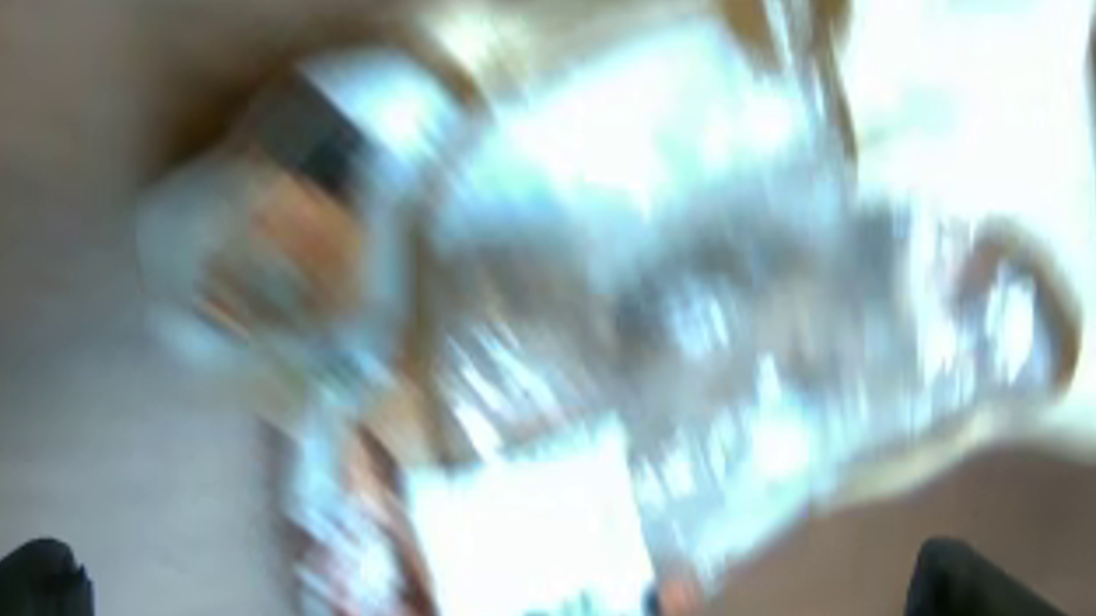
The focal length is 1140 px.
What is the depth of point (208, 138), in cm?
18.4
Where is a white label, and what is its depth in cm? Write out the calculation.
Pixel: (530, 526)
Opposite edges: (436, 586), (642, 533)
Span in the image = sqrt((642 - 436)^2 + (586 - 533)^2) = 213 px
Actual span: about 3.9 cm
Depth = focal length * actual span / span in the image = 1140 * 3.9 / 213 = 20.9 cm
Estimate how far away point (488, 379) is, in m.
0.186
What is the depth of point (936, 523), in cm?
27.6
